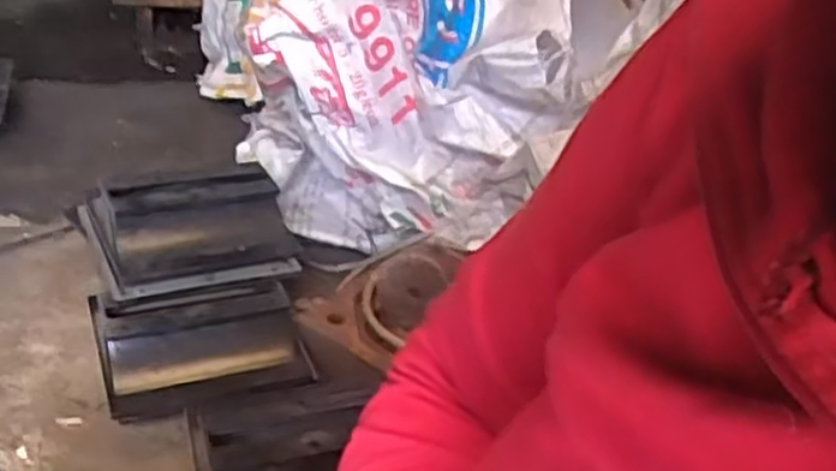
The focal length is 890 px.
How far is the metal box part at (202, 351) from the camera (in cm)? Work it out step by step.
Opposite edges: (99, 362), (294, 322)
Physical size ≈ 24.0 cm
Size in the image = √((294 - 99)² + (362 - 322)²) = 199 px
Distance = focal length × physical size / size in the image = 890 × 24.0 / 199 = 107.3 cm
